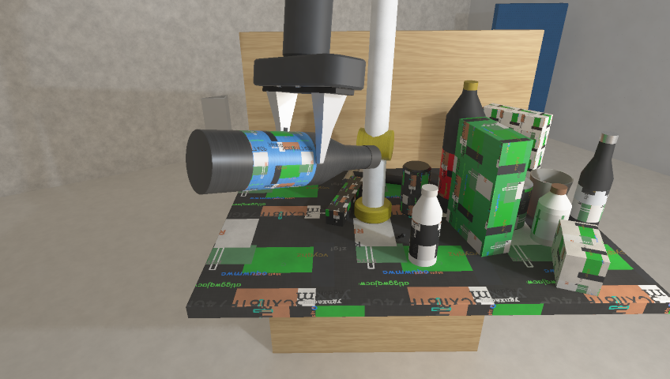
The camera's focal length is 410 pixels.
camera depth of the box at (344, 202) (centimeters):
96.6
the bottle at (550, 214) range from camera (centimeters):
83.7
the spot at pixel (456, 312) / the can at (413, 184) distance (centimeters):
31.9
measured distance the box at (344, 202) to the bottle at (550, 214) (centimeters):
43.9
